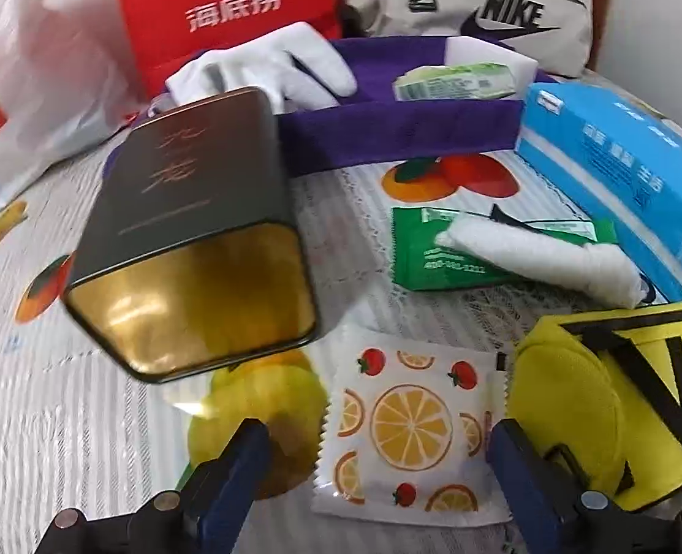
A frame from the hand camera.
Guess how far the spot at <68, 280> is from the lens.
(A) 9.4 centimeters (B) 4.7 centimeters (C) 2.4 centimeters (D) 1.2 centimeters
A
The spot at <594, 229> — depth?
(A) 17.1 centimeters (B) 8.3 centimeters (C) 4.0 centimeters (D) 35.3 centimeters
A
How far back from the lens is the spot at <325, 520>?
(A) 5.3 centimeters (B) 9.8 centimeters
B
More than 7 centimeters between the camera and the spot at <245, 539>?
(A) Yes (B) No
A
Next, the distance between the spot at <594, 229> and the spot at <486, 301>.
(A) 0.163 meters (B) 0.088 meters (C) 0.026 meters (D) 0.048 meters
B
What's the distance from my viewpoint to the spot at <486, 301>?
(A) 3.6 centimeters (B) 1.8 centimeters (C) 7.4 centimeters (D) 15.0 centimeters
D
